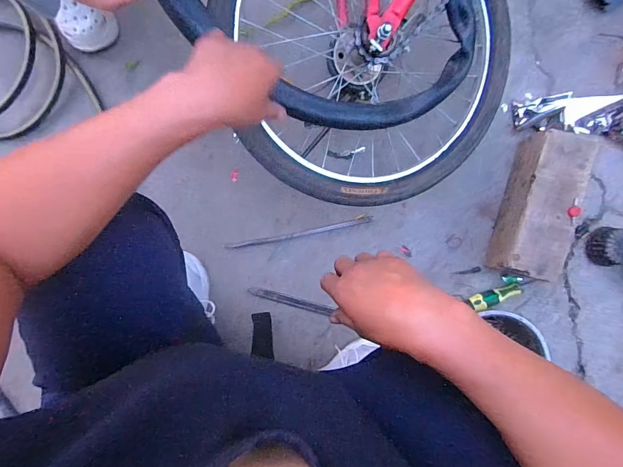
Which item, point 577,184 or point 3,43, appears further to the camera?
point 3,43

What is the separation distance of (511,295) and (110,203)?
70.1cm

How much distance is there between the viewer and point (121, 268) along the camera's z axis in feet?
1.144

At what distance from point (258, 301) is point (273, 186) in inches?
9.19

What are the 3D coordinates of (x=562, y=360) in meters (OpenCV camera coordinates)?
(0.501, 0.256, 0.726)

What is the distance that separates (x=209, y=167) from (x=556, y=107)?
0.663m

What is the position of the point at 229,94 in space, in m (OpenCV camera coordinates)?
(-0.070, -0.117, 0.295)

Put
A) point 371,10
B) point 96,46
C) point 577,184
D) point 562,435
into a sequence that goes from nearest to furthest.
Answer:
point 562,435 < point 371,10 < point 577,184 < point 96,46

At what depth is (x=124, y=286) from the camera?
1.147 ft

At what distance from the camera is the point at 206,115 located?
28.9 centimetres

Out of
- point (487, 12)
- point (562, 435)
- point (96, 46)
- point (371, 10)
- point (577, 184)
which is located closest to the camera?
point (562, 435)

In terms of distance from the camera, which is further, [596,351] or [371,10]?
[596,351]

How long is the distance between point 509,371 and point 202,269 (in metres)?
0.563

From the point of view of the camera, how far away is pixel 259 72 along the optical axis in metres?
0.326

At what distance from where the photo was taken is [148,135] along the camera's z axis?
0.914ft

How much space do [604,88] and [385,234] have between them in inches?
18.37

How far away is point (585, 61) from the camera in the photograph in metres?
0.664

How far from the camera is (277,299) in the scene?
70.2cm

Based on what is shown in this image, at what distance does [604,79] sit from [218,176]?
0.743 meters

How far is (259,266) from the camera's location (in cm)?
70.3

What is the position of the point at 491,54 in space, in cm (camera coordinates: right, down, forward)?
(28.4, -28.5, 57.2)

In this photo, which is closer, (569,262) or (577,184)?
(577,184)

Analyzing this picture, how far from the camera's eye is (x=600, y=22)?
0.660 meters
